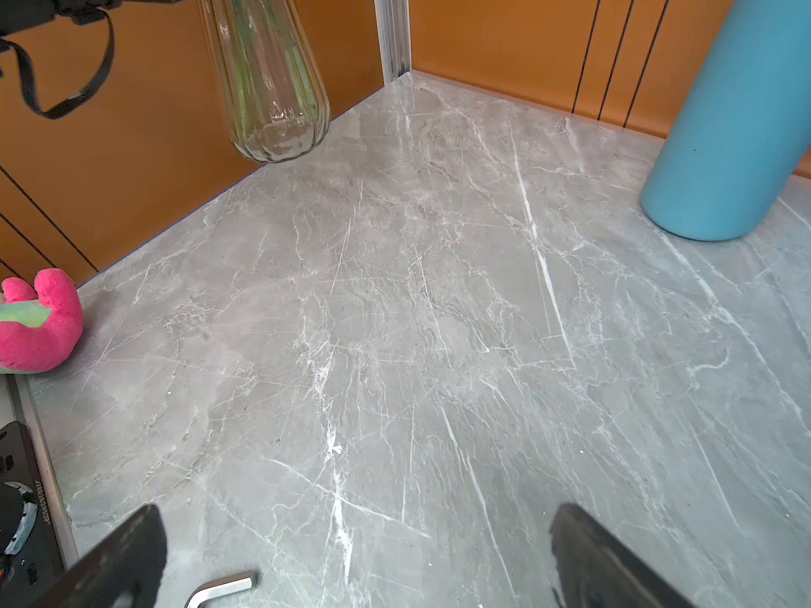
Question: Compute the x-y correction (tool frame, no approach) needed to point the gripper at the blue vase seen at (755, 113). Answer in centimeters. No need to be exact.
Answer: right 30 centimeters and up 7 centimeters

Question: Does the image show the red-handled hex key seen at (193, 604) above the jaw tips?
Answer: no

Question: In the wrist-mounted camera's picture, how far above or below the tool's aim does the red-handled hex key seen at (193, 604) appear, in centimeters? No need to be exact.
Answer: down 20 centimeters

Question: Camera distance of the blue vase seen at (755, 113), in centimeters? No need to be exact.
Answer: 29 centimeters

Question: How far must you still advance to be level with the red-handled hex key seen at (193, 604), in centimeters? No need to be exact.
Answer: 9 centimeters

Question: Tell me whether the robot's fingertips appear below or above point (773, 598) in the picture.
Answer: above

